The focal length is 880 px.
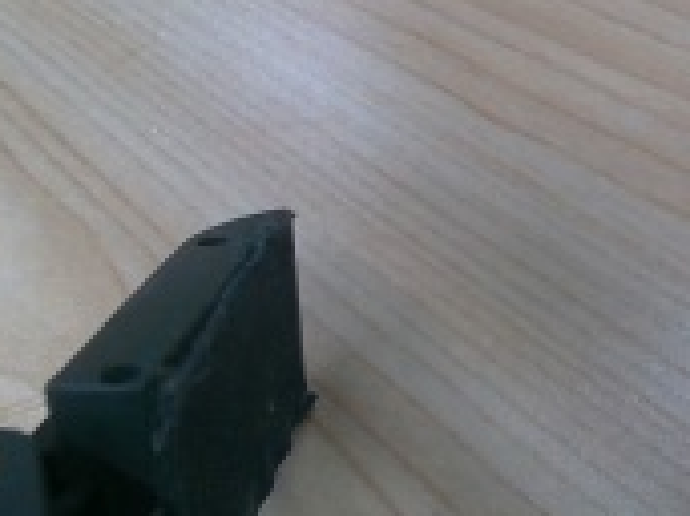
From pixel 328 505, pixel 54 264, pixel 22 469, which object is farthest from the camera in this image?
pixel 54 264

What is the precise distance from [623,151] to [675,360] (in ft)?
0.102

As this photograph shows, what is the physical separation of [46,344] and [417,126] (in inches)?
2.16

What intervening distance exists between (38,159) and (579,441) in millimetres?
83

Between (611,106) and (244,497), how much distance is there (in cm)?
7.6

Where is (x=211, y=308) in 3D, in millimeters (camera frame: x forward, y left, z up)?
(72, 10, -4)

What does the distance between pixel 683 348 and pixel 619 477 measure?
0.059 ft

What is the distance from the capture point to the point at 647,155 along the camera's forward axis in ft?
0.379

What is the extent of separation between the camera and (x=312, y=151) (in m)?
0.125

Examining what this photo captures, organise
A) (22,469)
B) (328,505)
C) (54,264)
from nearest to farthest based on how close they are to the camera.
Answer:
1. (22,469)
2. (328,505)
3. (54,264)

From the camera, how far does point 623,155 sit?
11.6cm

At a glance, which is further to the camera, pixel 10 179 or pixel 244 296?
pixel 10 179

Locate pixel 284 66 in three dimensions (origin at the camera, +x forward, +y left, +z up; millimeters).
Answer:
(132, 8, 28)

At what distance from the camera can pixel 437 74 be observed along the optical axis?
0.127 meters

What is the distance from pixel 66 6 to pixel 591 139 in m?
0.084

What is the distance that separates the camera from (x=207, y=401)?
69 millimetres

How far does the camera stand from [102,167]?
0.422 ft

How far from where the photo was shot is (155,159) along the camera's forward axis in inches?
5.04

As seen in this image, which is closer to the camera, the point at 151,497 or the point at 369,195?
the point at 151,497

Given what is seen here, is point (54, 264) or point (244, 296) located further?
point (54, 264)

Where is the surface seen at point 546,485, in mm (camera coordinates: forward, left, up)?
(99, -23, -26)

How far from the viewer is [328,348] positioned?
11.1 centimetres

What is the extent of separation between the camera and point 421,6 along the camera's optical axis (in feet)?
0.439
